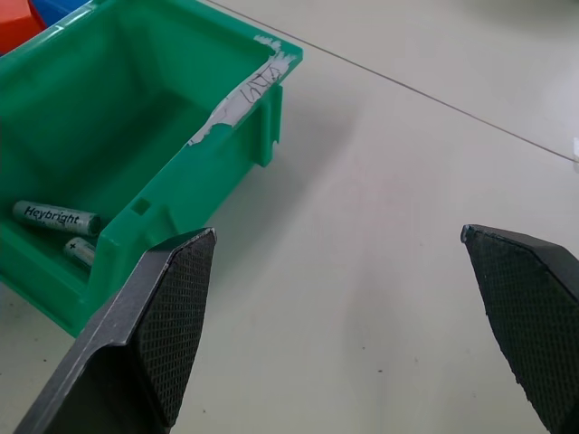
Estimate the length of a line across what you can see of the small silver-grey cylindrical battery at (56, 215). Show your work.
Real size ≈ 1.3 cm
Endpoints: (54, 229), (59, 207)
Size in pixels = √((59 − 54)² + (229 − 207)²) = 23 px
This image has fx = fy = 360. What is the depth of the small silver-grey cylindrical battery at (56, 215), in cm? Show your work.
Depth = focal length × real size / size in pixels = 360 × 1.3 / 23 = 20.3 cm
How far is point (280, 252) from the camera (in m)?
0.217
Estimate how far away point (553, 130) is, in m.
0.290
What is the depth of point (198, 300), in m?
0.085
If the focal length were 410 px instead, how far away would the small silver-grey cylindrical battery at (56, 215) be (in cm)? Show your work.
Depth = focal length × real size / size in pixels = 410 × 1.3 / 23 = 23.2 cm
